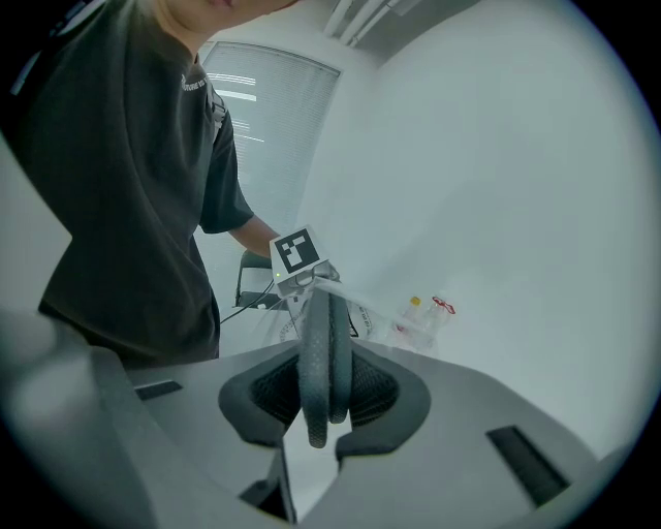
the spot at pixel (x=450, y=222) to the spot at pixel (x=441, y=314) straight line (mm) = 271
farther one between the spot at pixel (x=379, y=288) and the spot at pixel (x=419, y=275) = spot at pixel (x=379, y=288)
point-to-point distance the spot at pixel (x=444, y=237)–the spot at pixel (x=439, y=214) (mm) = 79
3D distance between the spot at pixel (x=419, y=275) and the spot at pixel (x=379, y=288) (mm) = 195
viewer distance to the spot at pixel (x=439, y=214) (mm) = 425
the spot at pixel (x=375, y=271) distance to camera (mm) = 671
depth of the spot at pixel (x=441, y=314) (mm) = 373
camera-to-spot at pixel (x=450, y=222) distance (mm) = 389
